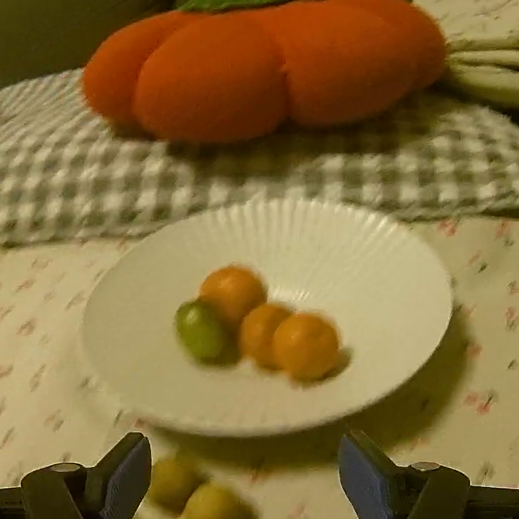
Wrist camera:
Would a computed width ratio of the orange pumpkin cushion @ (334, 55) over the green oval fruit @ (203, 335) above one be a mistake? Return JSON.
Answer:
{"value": "no"}
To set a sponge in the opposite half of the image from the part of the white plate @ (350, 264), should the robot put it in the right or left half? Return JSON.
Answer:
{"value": "left"}
